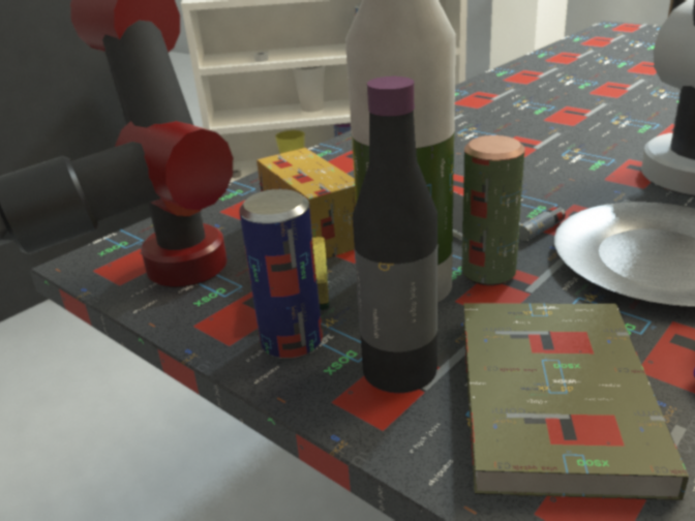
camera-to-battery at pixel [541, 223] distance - 706 mm.
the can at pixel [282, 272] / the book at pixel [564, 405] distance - 226 mm.
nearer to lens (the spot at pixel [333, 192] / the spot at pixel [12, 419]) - The spot at pixel [333, 192].
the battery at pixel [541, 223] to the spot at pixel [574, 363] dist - 243 mm.
